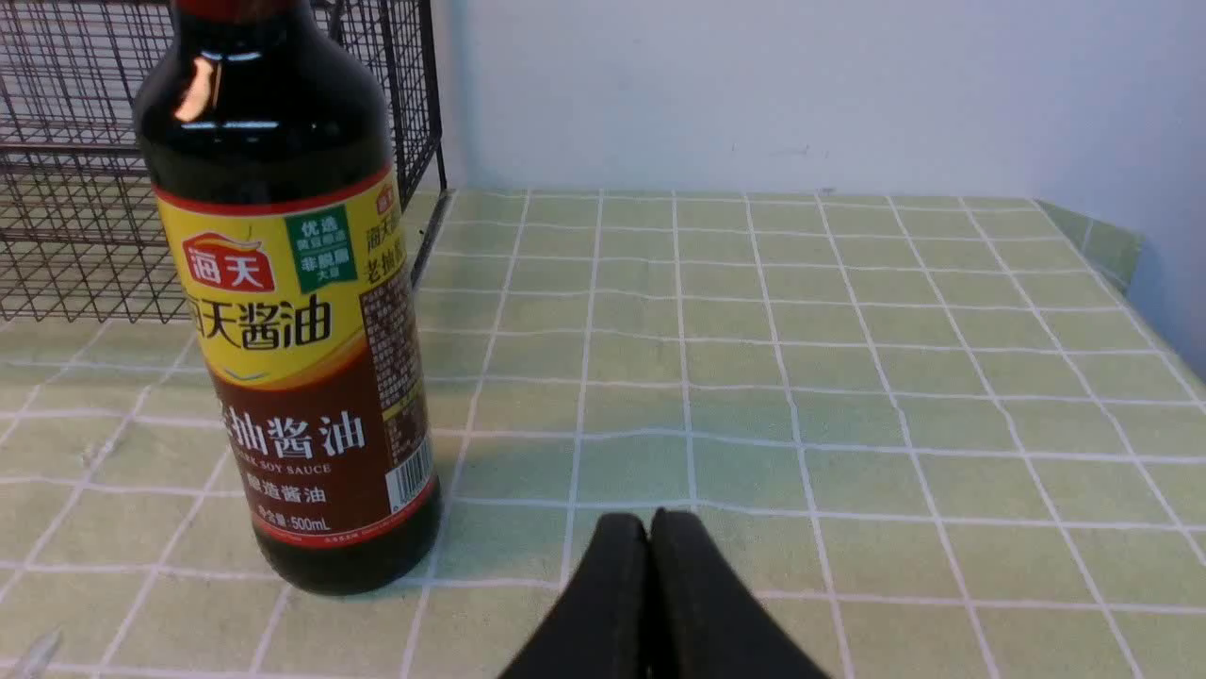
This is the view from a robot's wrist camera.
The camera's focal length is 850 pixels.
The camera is 25.0 cm above the table.
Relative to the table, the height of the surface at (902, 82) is 7.7 cm.
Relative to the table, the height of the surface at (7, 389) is 0.0 cm.
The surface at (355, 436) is 7.6 cm above the table.
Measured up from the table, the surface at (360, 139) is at 16.6 cm.
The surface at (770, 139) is 3.7 cm above the table.
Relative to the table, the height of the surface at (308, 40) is 18.8 cm.
